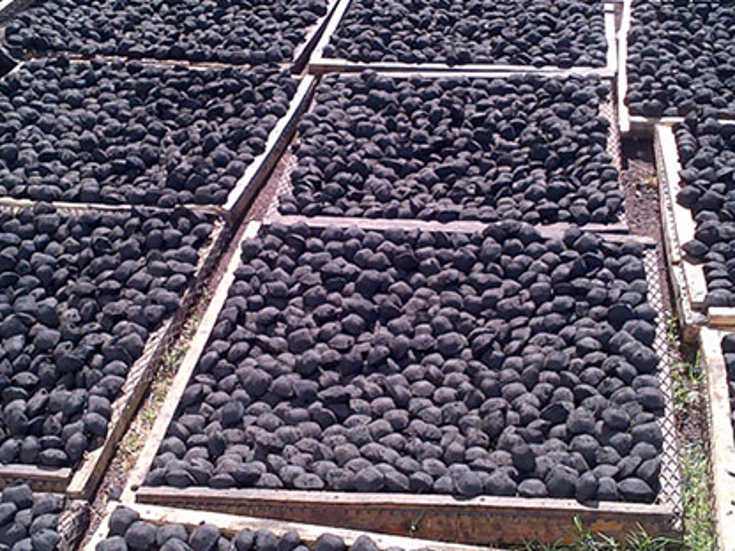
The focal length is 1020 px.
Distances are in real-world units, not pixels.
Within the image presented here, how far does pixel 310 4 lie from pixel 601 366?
3.76 meters

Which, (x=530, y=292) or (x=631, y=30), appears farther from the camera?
(x=631, y=30)

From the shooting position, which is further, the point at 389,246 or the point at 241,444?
the point at 389,246

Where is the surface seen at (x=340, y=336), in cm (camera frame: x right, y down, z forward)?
(-11, 24, 400)

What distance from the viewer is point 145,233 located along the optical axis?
461 centimetres

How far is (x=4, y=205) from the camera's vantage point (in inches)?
192

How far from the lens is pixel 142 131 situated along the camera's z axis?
5382 mm

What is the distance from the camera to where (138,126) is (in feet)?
17.8

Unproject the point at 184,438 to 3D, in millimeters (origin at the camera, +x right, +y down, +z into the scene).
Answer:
(-647, 577, 3590)

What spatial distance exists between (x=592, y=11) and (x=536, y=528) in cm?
413

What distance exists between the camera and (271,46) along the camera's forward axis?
6.17 metres

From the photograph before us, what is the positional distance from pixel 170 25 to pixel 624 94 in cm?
290

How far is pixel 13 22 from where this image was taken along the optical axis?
654cm

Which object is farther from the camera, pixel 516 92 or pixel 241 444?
pixel 516 92

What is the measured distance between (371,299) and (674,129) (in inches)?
82.5

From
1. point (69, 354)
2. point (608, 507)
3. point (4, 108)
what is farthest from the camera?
point (4, 108)

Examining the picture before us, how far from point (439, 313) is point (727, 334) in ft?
3.65

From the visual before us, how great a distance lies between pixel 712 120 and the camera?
17.3 feet

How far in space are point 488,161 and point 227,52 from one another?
195cm

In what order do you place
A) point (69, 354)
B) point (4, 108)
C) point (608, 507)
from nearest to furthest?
point (608, 507)
point (69, 354)
point (4, 108)

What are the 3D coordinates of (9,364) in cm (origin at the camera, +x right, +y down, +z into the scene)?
(-139, 35, 393)

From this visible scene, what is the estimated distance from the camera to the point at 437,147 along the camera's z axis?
5260mm

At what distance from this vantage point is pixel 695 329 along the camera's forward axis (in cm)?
411
